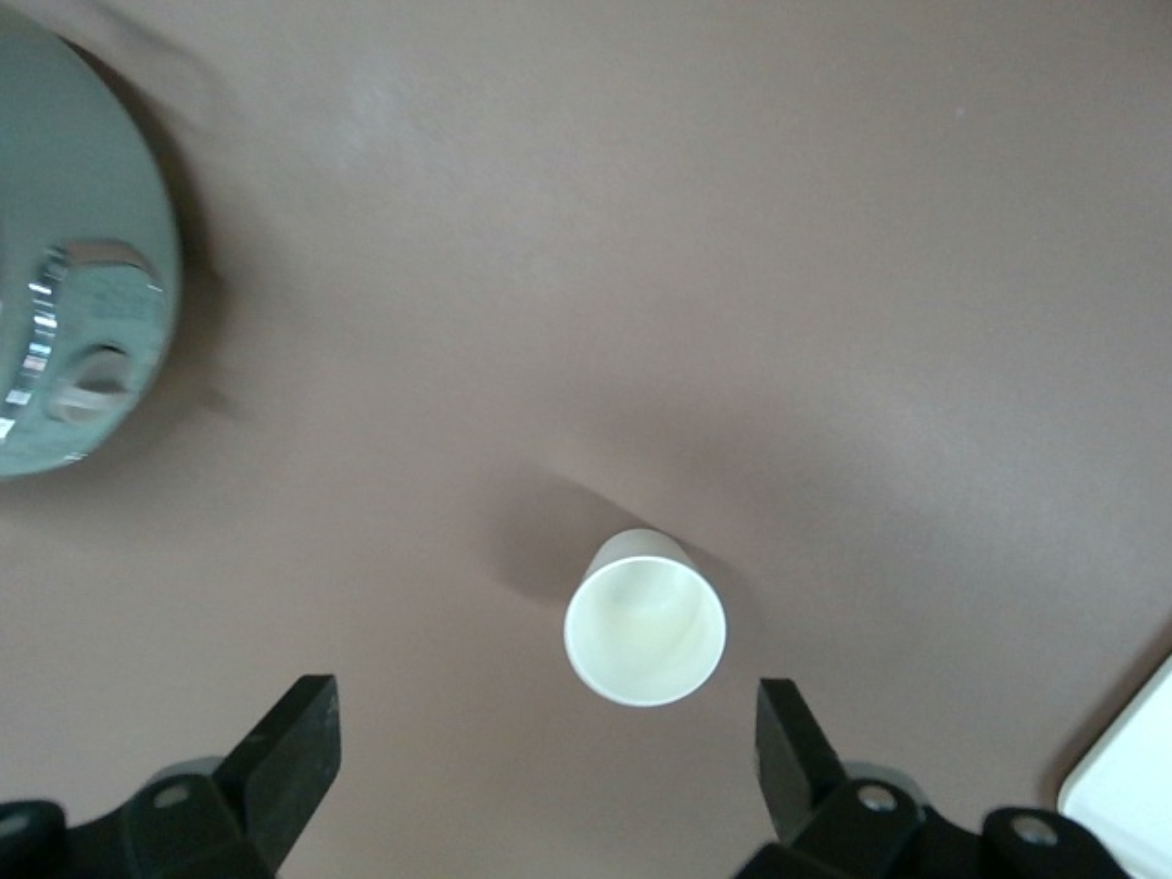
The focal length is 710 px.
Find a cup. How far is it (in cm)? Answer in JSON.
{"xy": [629, 663], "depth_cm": 35.9}
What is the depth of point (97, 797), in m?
0.459
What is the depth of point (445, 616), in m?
0.430
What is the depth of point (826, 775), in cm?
11.5
